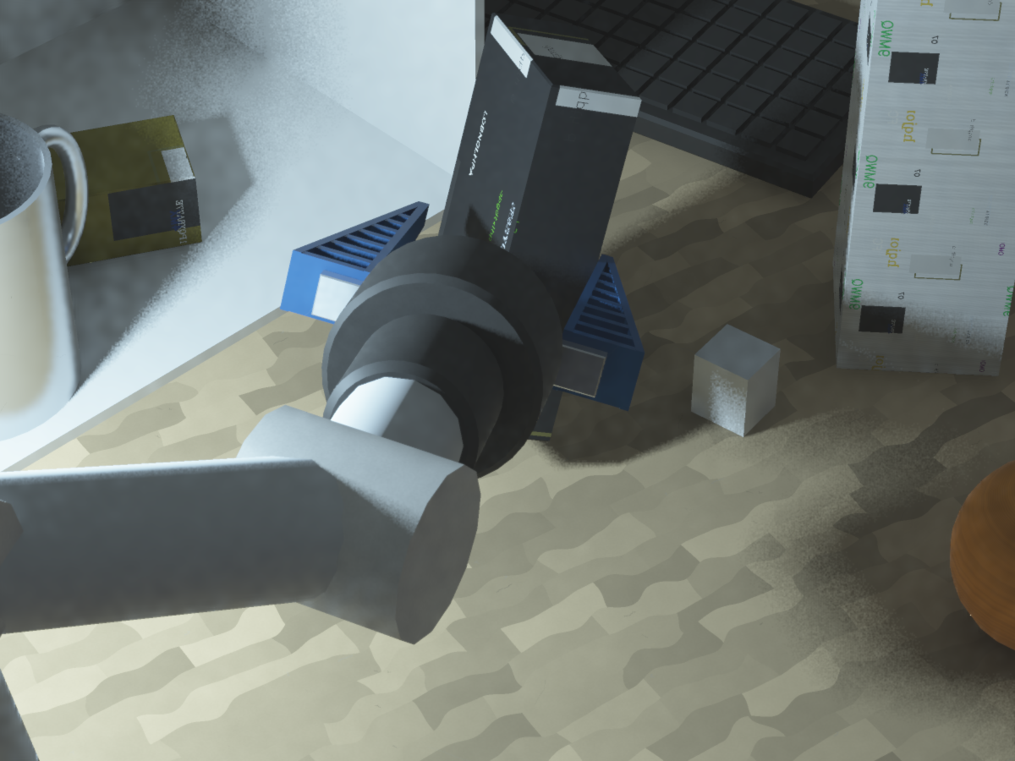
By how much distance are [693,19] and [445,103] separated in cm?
17.0

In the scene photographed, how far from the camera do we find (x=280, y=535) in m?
0.744

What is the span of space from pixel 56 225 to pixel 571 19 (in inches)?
13.81

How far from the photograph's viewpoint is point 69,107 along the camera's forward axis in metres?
1.280

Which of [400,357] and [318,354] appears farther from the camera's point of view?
[318,354]

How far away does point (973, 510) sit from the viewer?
3.260ft

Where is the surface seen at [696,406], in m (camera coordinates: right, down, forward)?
(0.082, 0.011, 1.118)

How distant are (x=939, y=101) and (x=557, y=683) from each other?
0.280m

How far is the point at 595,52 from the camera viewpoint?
3.473 ft

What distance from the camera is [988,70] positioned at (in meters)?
1.032

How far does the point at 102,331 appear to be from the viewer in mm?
1153

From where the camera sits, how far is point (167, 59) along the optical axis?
131.1cm

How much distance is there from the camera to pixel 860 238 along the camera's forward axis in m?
1.093

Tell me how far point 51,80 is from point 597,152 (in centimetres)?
38.9

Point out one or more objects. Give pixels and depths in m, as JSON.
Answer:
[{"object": "block", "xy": [735, 380], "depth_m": 1.093}]

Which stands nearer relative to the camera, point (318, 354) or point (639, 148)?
point (318, 354)

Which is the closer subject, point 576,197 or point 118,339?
point 576,197

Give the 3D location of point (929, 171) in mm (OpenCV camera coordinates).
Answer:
(174, -86, 1067)
